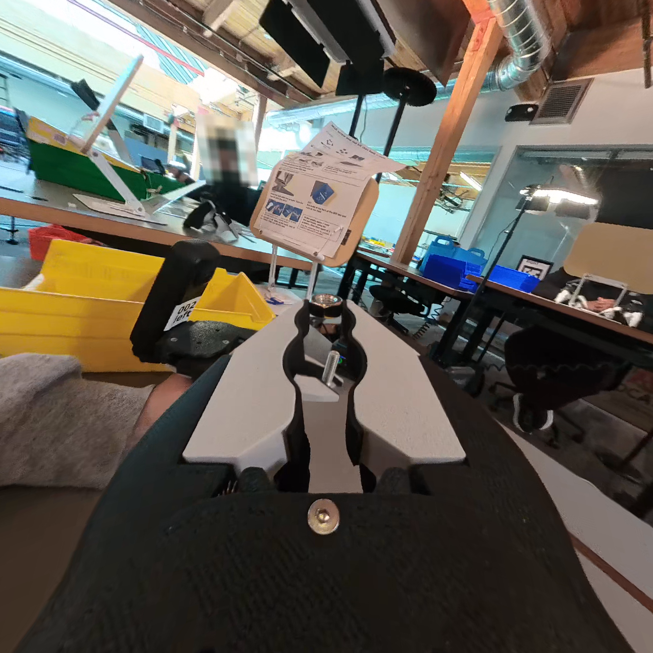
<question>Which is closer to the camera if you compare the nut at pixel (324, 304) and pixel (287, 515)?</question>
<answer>pixel (287, 515)</answer>
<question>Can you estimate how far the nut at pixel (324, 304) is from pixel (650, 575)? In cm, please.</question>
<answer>48.8</answer>
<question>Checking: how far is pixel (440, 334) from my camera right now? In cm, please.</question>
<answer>377.2</answer>
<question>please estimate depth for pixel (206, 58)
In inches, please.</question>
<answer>185.7</answer>
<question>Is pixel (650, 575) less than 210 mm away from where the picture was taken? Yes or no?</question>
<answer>no</answer>
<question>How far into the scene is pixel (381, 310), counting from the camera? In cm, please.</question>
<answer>286.0</answer>
